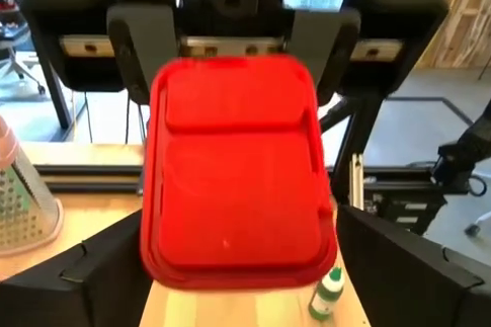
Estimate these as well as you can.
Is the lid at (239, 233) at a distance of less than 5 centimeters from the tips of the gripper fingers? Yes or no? yes
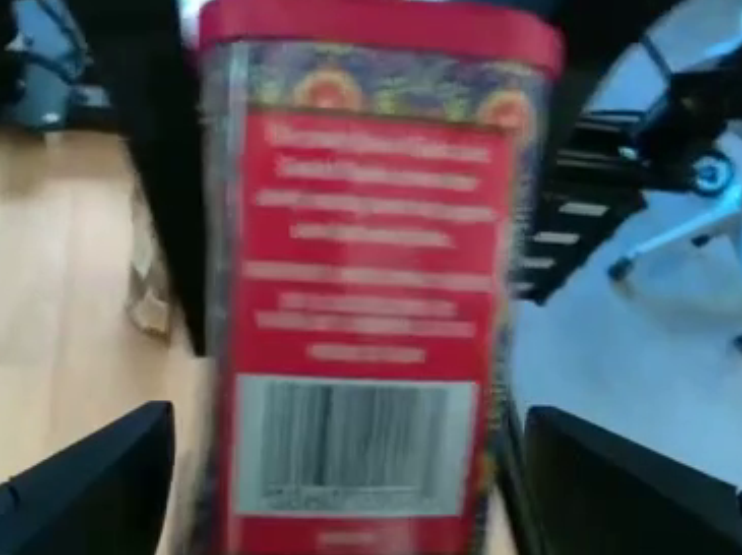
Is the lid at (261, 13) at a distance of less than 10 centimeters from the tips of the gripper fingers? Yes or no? yes
